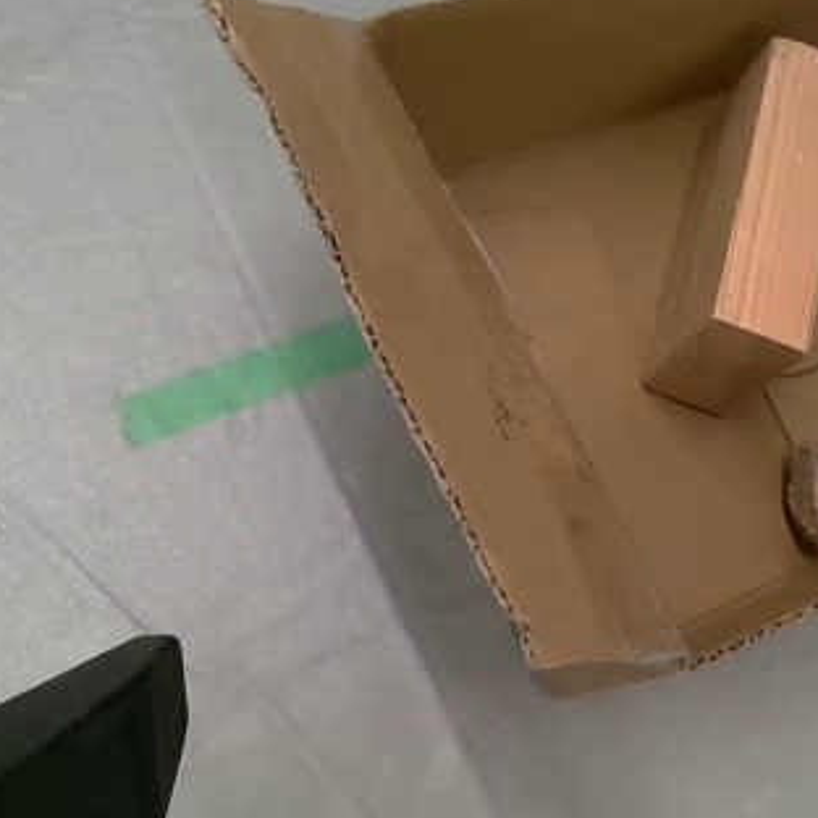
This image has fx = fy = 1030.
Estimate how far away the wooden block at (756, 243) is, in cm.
37.9
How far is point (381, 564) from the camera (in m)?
0.365
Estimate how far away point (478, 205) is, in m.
0.404
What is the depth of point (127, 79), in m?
0.392
